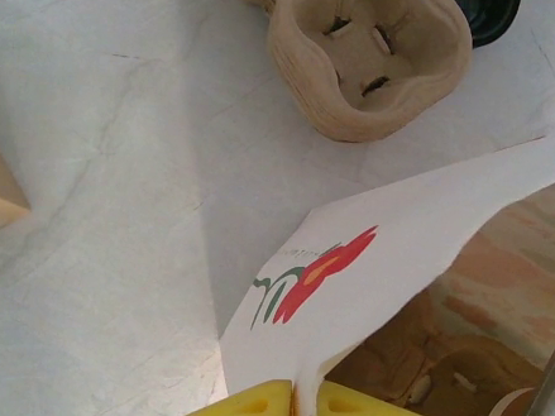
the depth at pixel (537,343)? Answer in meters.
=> ~0.251 m.
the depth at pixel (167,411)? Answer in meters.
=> ~0.315 m.
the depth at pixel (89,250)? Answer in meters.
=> ~0.321 m.
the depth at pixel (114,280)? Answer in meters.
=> ~0.321 m.
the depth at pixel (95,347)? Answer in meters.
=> ~0.314 m.
